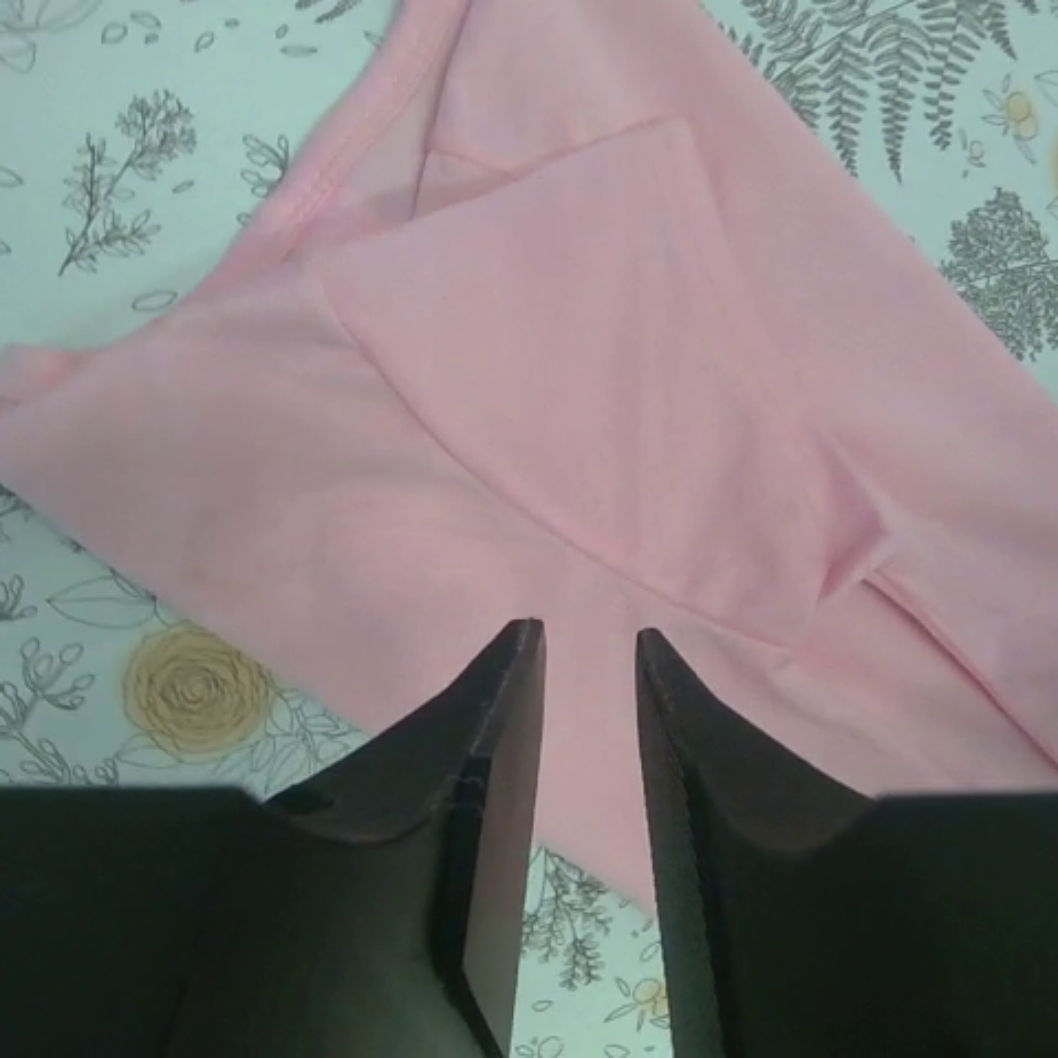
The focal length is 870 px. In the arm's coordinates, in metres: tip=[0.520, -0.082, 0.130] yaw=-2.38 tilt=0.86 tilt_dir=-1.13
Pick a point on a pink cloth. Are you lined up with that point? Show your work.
Pink cloth: pixel (567, 347)
Going straight down, the gripper lands at: (456, 569)
Gap right in the picture ≈ 0.034 m
Gap up in the picture ≈ 0.067 m
Picture right, in the arm's axes = (cos(yaw), sin(yaw)) = (cos(-2.38), sin(-2.38)) = (-0.724, -0.690)
Picture up, in the arm's axes = (-sin(yaw), cos(yaw)) = (0.690, -0.724)
Move = gap right × picture right + gap up × picture up = 0.034 × (-0.724, -0.690) + 0.067 × (0.690, -0.724) = (0.022, -0.072) m
Target = tip + move = (0.520, -0.082) + (0.022, -0.072) = (0.542, -0.154) m
Distance to move = √(0.022² + (-0.072)²) = 0.075 m
Lined up (within 0.02 m)? 0.075 ≥ 0.02, so no
